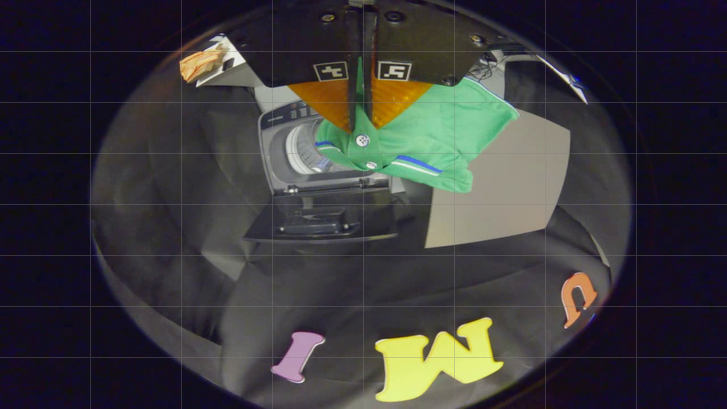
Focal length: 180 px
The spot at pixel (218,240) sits 59.9 cm from the camera.
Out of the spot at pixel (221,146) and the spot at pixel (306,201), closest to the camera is the spot at pixel (306,201).
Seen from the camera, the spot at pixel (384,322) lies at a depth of 45.5 cm.
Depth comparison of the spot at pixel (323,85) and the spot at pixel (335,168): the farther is the spot at pixel (335,168).
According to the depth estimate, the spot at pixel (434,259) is 68.0 cm from the camera.
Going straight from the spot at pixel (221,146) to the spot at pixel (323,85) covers 95.6 cm.
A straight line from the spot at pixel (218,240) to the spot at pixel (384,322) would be 74.4 cm long.
